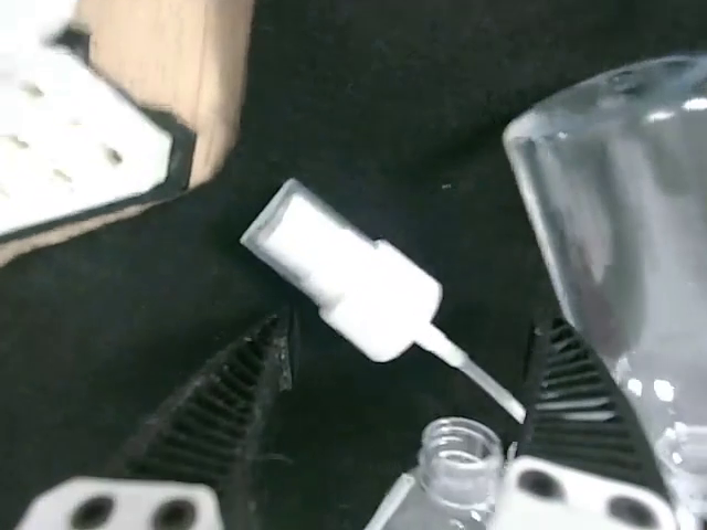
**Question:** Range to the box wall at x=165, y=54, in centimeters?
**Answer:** 10.8cm.

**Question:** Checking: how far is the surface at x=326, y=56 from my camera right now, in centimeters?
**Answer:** 11.2cm.

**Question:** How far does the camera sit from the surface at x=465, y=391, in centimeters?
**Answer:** 14.2cm.

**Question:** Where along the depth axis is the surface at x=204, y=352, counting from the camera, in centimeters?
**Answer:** 13.0cm.

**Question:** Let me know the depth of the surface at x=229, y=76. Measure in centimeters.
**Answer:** 11.1cm.

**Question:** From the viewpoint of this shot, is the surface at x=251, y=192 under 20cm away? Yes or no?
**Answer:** Yes.

